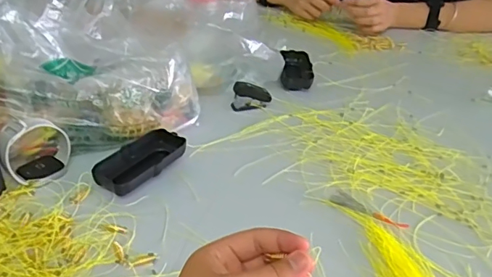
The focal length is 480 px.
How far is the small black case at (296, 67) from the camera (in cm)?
77.1
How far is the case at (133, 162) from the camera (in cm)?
54.3
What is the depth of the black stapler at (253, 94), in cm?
68.2
